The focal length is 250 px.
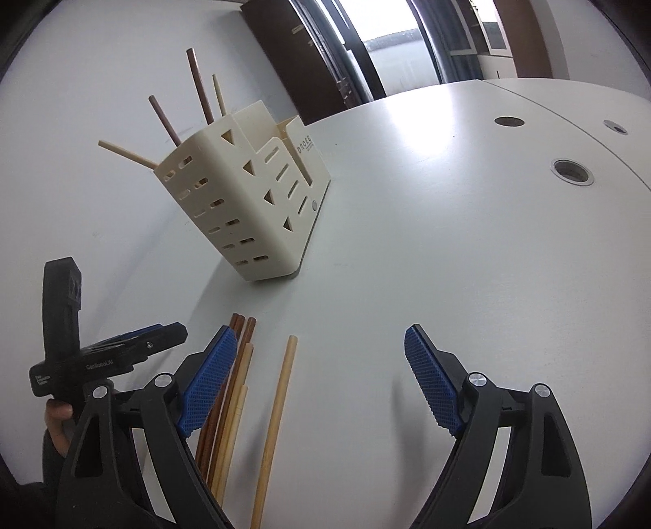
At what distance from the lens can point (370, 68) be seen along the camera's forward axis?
7.574 feet

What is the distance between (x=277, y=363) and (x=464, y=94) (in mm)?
700

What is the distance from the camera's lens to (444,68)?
1918 millimetres

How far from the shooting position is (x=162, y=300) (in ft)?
1.130

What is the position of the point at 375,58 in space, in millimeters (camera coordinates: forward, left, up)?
(2229, -610, 2563)

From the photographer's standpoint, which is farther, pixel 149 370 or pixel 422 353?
pixel 149 370

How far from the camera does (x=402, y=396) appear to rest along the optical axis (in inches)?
4.79

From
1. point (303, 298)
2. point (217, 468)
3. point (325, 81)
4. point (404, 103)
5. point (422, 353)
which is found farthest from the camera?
point (325, 81)

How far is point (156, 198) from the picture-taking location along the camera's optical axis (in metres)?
0.814

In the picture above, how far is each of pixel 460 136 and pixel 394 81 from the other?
10.140 ft

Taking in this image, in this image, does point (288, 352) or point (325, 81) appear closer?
point (288, 352)

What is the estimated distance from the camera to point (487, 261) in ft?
0.502

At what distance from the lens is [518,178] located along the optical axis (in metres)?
0.190

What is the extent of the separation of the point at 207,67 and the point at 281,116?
0.819 m

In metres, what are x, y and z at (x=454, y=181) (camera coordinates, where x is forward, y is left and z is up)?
(0.231, -0.137, 0.092)

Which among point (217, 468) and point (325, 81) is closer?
point (217, 468)

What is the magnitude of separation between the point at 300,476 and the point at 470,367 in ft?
0.378

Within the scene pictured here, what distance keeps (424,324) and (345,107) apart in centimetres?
233.0

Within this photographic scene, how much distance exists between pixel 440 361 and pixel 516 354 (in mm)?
68

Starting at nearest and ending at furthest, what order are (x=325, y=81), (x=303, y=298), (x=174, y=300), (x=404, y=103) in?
(x=303, y=298), (x=174, y=300), (x=404, y=103), (x=325, y=81)

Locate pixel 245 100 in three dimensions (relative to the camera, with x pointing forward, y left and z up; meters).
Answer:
(1.369, 0.546, 1.136)

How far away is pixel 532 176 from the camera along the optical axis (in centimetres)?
18.2

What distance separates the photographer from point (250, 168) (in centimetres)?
19.8
